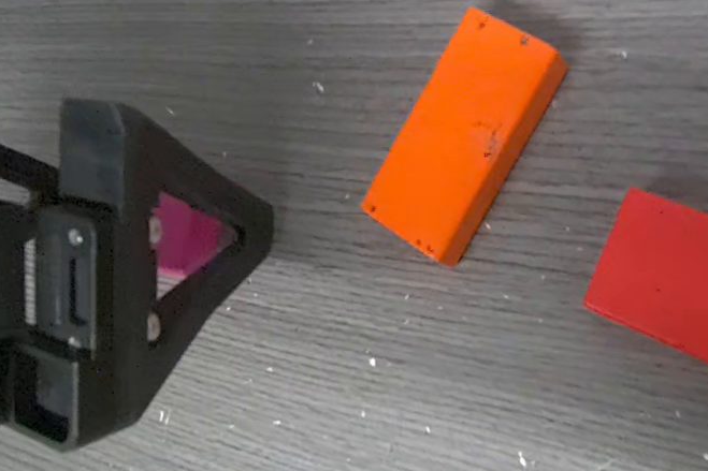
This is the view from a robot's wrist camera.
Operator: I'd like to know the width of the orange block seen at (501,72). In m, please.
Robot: About 0.031 m across.
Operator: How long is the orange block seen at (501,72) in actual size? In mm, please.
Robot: Probably 59 mm.
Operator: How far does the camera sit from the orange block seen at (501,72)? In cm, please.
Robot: I'd say 19.0 cm.
